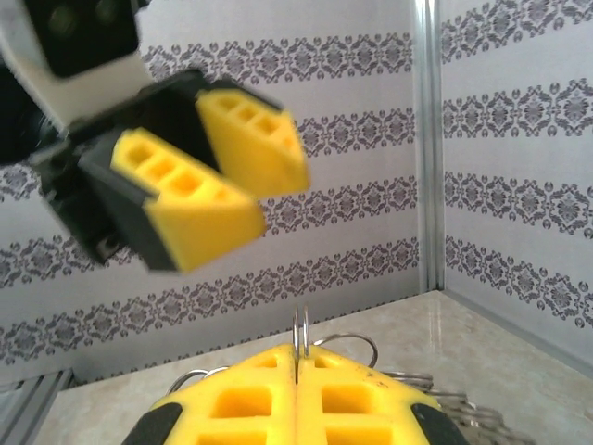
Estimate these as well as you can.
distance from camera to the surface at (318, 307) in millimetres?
754

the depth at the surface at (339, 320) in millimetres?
687

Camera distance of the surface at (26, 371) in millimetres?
611

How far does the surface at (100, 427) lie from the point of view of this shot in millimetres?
486

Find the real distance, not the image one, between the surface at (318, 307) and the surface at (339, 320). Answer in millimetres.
76

